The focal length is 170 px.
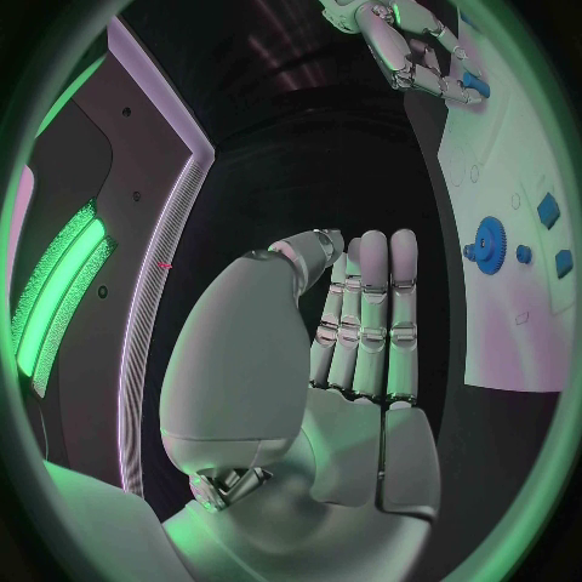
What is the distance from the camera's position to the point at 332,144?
0.962 meters

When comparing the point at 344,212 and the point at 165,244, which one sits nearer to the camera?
the point at 344,212

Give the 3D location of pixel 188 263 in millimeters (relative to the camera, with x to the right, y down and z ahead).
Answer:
(-911, -199, 1258)

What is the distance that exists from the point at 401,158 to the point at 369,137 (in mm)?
267

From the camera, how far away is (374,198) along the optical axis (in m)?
0.764

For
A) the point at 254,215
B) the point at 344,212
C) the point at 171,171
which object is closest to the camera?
the point at 344,212

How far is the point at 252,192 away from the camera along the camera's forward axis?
1141 mm

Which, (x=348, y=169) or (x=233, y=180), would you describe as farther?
(x=233, y=180)

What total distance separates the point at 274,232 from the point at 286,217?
0.335 feet

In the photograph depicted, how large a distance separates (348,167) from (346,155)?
102 millimetres

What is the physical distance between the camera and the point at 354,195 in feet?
2.660

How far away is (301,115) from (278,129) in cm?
24.2

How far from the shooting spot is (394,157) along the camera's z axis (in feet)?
2.511

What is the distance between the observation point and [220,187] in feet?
4.510

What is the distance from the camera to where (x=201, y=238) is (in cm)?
126.5

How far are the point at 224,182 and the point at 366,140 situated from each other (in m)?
1.249

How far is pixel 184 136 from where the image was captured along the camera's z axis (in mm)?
1295

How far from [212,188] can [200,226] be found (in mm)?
374

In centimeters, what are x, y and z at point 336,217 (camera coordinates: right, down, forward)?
(22.9, -31.7, 82.2)

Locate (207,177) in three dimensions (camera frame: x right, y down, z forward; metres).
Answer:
(-0.977, -1.052, 1.569)

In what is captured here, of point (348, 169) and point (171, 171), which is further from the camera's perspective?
point (171, 171)

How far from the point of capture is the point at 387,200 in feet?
2.404

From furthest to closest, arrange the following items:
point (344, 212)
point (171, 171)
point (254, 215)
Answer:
point (171, 171) → point (254, 215) → point (344, 212)
